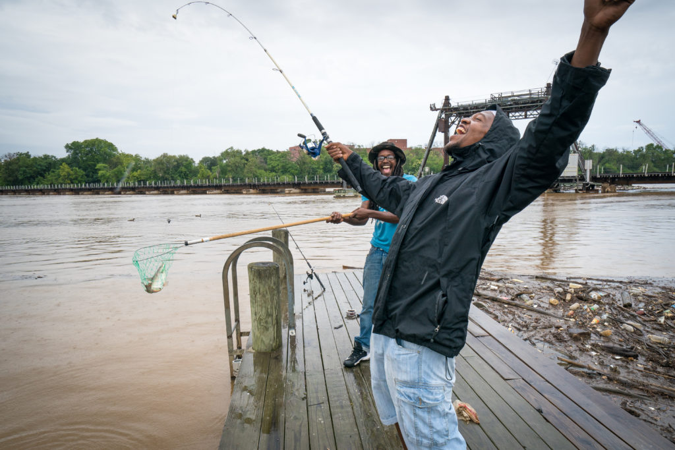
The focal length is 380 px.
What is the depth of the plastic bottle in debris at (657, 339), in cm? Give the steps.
Edges: (647, 337), (670, 341)
Physical size ≈ 29.7 cm
Size in the image = √((670 − 647)² + (341 − 337)²) = 23 px
Distance from the camera = focal length × physical size / size in the image = 380 × 29.7 / 23 = 490.7 cm
